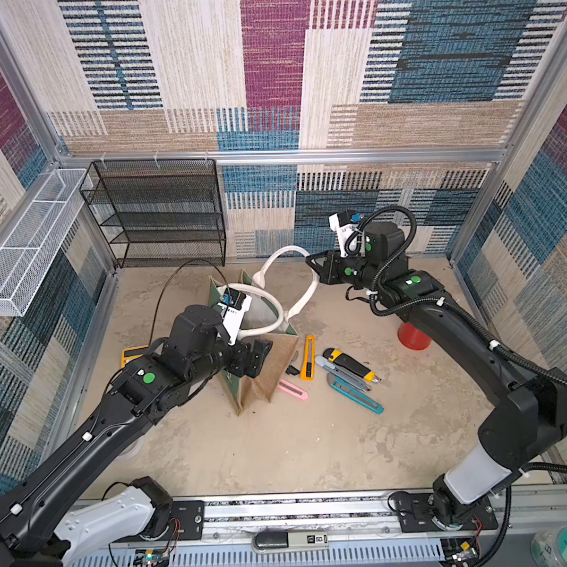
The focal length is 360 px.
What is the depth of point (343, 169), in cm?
101.6
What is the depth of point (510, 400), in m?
0.436
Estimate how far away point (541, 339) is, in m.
0.887
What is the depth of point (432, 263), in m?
1.236
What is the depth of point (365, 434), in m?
0.862
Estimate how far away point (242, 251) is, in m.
1.244
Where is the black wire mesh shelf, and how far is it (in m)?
(149, 212), 1.114 m
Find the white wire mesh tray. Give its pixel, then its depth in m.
(65, 190), 0.937 m
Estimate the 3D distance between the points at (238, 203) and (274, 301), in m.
0.428
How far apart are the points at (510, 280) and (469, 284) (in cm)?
19.9
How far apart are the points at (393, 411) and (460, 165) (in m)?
0.705
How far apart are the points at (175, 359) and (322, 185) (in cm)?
74.7
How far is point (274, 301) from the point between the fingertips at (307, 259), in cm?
12.0
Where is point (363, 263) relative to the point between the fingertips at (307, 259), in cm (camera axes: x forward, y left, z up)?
-11.8, -9.2, -2.0
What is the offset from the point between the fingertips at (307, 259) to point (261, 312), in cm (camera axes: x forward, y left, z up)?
7.0, 10.5, -12.1
